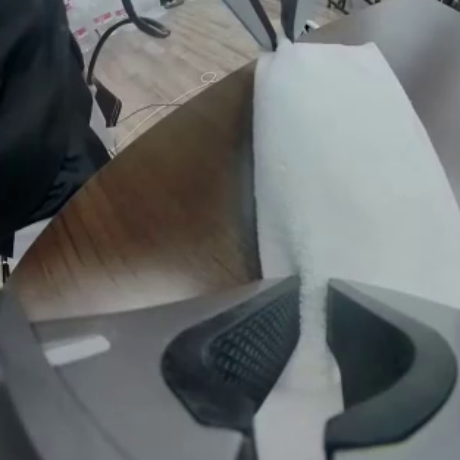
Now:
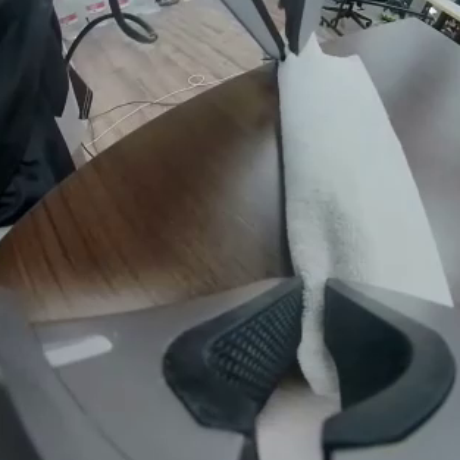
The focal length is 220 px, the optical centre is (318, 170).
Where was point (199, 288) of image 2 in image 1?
[183, 276]
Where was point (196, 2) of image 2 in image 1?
[201, 0]
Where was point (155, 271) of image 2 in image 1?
[149, 262]
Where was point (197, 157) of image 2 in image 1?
[183, 161]
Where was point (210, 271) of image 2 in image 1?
[193, 260]
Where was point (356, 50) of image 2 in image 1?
[344, 35]
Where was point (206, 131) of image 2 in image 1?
[191, 136]
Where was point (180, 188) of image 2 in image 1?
[169, 190]
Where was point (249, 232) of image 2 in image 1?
[225, 226]
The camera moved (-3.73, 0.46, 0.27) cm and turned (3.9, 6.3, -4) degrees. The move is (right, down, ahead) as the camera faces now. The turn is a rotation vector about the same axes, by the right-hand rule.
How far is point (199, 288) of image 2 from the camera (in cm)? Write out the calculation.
Same point in image 1: (183, 276)
Lens distortion: too large to triangulate
Depth by eye ≈ 9.9 cm
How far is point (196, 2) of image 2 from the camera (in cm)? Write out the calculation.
Same point in image 1: (201, 0)
Lens distortion: too large to triangulate
Depth by eye ≈ 190.7 cm
